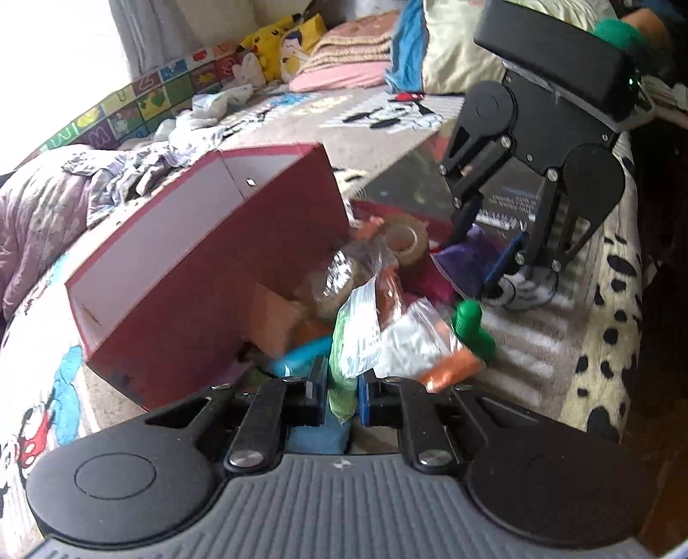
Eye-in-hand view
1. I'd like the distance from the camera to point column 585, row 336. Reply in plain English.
Its depth is about 19.8cm.
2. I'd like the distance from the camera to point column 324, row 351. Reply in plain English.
Its depth is about 19.8cm.
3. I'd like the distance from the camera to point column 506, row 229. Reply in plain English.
Its depth is about 25.2cm.
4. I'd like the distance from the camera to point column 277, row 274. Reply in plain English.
Its depth is about 28.5cm.
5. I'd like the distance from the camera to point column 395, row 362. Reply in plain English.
Its depth is about 18.5cm.
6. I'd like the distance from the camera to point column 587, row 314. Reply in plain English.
Its depth is about 20.8cm.
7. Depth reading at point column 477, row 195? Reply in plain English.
It's roughly 21.3cm from the lens.
